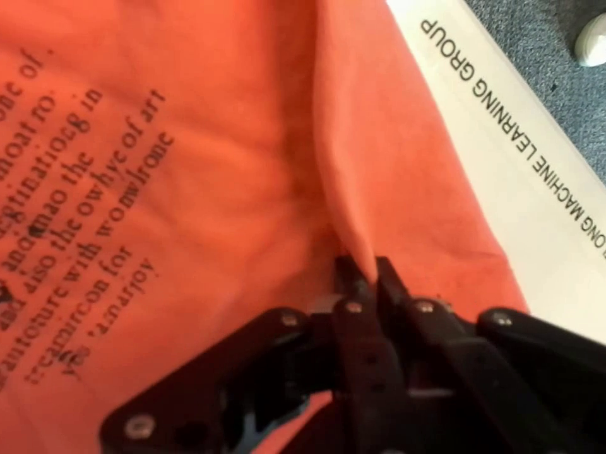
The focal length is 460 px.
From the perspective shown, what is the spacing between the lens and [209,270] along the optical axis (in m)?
0.154

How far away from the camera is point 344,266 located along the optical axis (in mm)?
159

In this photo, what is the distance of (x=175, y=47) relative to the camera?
13.6cm

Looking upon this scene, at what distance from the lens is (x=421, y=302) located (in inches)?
5.16

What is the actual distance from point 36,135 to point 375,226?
4.36 inches

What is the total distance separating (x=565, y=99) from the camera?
1.055 m

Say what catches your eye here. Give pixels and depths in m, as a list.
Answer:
- shirt (224, 190): 0.151 m

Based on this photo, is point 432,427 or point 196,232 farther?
point 196,232

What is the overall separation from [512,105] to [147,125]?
0.137 metres

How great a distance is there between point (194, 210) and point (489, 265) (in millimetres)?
113

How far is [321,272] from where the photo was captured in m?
0.164

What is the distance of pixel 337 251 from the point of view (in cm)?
16.5

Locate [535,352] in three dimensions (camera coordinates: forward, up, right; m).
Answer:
(0.112, -0.029, 0.054)

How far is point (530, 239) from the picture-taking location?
0.202m

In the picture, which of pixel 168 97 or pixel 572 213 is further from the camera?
pixel 572 213

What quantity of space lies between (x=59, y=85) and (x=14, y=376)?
0.089 meters

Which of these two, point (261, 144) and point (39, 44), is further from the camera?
point (261, 144)

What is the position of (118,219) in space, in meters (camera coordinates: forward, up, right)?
(0.141, 0.002, -0.057)
